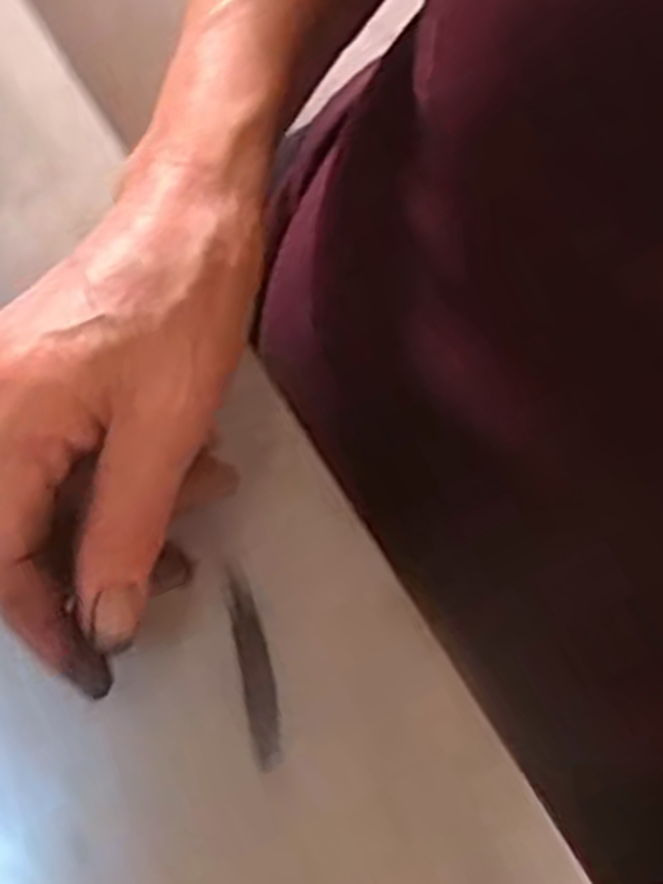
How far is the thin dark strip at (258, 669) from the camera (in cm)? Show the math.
Edge pixels: (235, 569), (271, 769)
True size ≈ 5.8 cm
Size in the image = √((271 - 235)² + (769 - 569)²) = 203 px
Focal length ≈ 1100 px
Distance from the camera = focal length × true size / size in the image = 1100 × 5.8 / 203 = 31.4 cm
